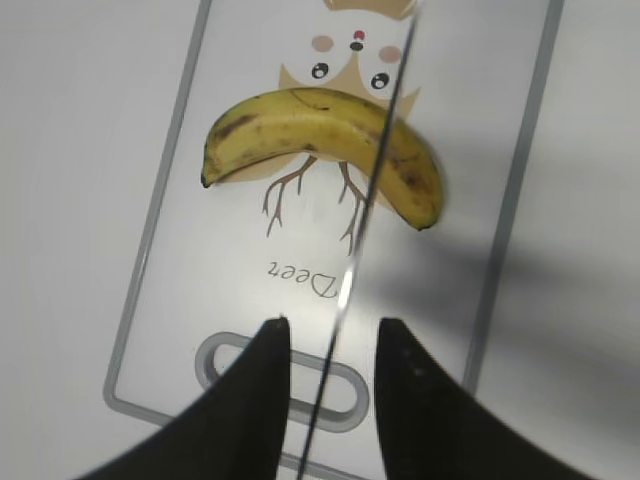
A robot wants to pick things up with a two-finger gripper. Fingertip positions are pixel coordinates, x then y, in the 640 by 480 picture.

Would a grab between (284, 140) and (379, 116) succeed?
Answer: No

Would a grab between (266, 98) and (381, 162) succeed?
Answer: No

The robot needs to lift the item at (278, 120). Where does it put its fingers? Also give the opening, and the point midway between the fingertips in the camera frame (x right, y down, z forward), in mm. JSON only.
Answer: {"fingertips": [[322, 177], [340, 79]], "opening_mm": 58, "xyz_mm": [5, -57, 289]}

